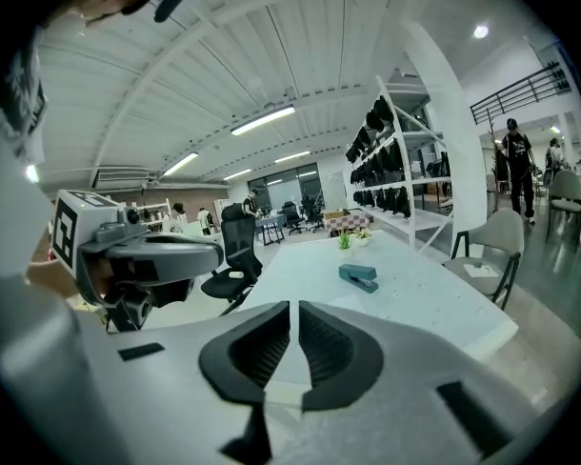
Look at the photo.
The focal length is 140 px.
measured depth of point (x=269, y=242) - 413cm
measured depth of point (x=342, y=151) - 474cm
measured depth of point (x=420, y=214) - 129cm
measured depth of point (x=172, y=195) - 372cm
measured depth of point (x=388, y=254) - 50cm
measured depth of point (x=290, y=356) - 22cm
